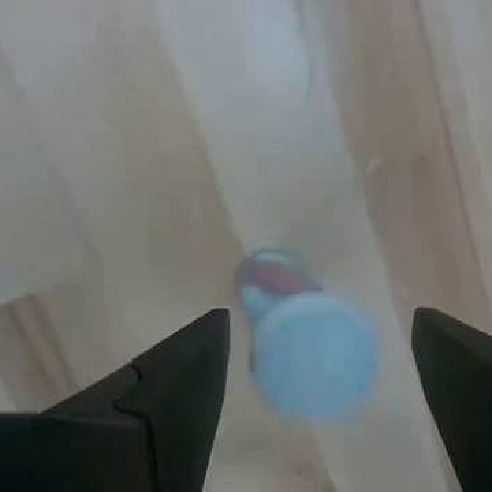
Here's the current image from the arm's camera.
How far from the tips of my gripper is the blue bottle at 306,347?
0.3 inches
